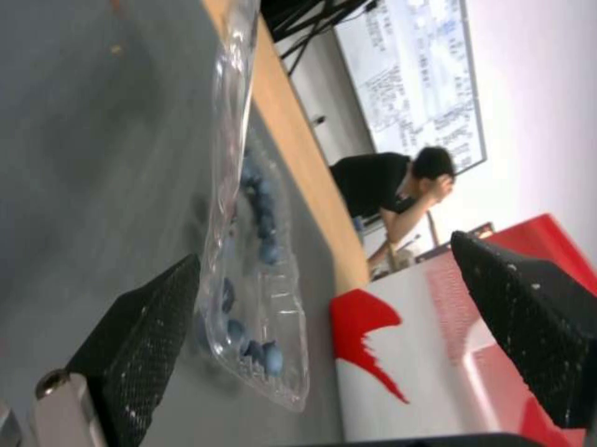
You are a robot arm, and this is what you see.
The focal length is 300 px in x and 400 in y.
The point at <351, 390> is how far from the camera? Tell me briefly.
The depth at the point at <351, 390> is 372 millimeters.
The point at <459, 245> and the point at <317, 93>: how much farther off is the second one? Answer in a sentence.
The camera's distance to the point at <317, 93> is greater than its distance to the point at <459, 245> by 2764 millimeters.
Is it more than 240 millimeters from the camera to the point at <386, 406>?
Yes
